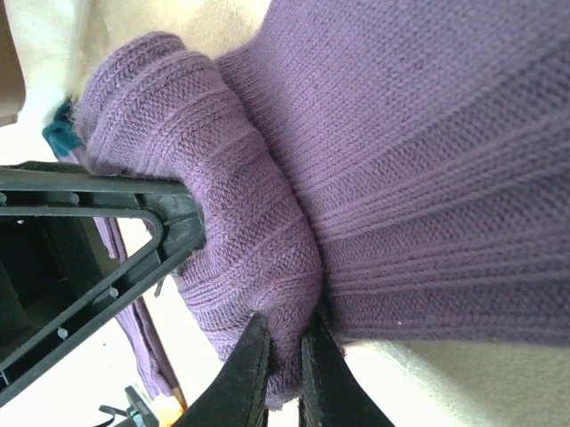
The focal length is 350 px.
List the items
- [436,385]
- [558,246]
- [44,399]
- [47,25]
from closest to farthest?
1. [558,246]
2. [436,385]
3. [47,25]
4. [44,399]

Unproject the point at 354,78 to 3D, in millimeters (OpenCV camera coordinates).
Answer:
(16, -29, 76)

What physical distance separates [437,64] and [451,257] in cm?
3.7

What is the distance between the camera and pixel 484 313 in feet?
0.223

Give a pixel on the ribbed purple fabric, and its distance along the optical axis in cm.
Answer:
[401,178], 7.4 cm

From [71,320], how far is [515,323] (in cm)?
10.7

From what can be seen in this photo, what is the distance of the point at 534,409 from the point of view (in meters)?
0.066

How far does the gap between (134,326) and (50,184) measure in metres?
0.268

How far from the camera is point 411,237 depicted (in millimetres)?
77

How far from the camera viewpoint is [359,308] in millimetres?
91

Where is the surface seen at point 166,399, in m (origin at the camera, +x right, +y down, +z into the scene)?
(-0.100, 0.162, 0.299)

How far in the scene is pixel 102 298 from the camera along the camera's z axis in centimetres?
9.8

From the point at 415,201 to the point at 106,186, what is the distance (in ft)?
0.251

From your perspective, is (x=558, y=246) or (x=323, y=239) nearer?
(x=558, y=246)

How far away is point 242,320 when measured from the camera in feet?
0.294

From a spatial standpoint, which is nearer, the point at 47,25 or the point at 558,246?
the point at 558,246

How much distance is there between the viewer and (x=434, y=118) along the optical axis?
6.6 cm

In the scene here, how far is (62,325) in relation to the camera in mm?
95
